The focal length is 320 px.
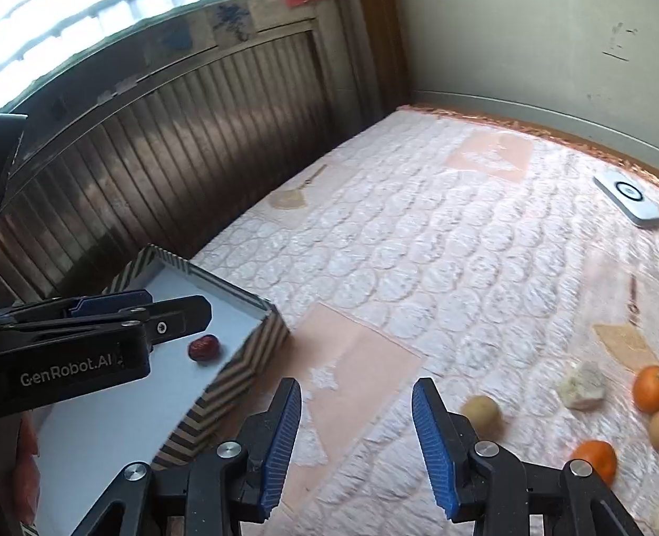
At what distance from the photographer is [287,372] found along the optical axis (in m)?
0.22

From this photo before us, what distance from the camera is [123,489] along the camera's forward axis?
2.07 inches

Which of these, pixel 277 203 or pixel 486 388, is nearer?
pixel 486 388

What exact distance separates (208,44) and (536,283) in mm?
505

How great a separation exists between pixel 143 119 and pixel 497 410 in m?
0.49

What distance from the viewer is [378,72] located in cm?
61.6

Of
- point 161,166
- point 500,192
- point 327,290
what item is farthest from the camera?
point 161,166

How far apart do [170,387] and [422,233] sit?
26.5 centimetres

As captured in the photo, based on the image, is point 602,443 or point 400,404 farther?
point 400,404

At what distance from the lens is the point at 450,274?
0.25 metres

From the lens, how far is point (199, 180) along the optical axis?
0.46 metres

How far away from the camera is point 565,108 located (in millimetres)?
474

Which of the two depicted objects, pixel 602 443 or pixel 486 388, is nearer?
pixel 602 443

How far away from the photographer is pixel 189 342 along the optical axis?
266mm

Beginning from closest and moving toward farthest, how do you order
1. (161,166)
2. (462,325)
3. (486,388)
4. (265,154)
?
1. (486,388)
2. (462,325)
3. (161,166)
4. (265,154)

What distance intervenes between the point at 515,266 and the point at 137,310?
0.27 metres

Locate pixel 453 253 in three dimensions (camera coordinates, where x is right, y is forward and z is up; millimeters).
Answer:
(108, 268, 14)

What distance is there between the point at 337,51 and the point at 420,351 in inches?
23.77

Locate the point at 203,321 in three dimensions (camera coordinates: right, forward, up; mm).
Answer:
(-64, 155, -26)

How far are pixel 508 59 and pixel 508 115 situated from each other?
0.13 meters

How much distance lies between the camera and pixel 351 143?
48.3 centimetres

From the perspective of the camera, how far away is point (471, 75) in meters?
0.57

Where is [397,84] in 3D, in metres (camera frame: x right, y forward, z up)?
(0.149, 0.660, 0.434)
